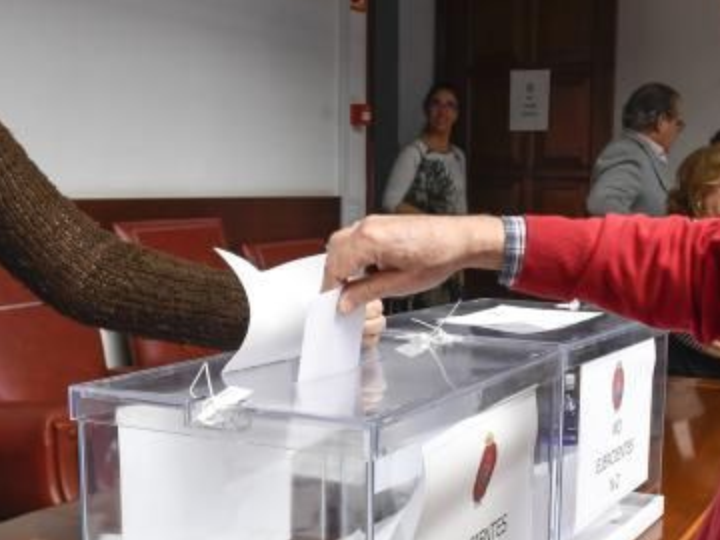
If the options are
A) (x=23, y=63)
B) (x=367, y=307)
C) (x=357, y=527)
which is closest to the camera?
(x=357, y=527)

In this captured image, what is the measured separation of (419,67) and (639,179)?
2831 mm

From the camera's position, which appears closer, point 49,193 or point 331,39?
point 49,193

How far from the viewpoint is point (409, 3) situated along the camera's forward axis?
731 cm

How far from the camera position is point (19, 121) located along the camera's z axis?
361 centimetres

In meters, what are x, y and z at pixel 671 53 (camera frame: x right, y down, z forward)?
(1.71, -1.19, 6.33)

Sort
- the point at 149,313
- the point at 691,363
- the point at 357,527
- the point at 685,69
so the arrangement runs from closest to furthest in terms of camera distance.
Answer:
1. the point at 357,527
2. the point at 149,313
3. the point at 691,363
4. the point at 685,69

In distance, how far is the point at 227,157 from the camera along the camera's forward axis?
4563mm

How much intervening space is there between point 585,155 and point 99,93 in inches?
124

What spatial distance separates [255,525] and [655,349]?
0.66 metres

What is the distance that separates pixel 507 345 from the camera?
1.17 metres

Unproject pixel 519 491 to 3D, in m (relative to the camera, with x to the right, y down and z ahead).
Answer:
(0.14, 0.20, 1.02)

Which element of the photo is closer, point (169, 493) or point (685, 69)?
point (169, 493)

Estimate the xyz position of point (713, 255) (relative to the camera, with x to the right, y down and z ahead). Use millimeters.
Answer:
(340, -14, 1093)

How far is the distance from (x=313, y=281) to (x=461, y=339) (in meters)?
0.25

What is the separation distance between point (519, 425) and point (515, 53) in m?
5.57

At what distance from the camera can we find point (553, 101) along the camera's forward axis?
633 centimetres

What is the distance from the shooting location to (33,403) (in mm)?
2638

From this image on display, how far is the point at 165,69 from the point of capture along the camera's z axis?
423 centimetres

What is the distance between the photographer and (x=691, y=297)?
1.10 meters

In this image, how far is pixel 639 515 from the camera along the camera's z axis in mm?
1364

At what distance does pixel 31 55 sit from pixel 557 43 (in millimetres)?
3403

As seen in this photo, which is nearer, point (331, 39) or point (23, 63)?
point (23, 63)
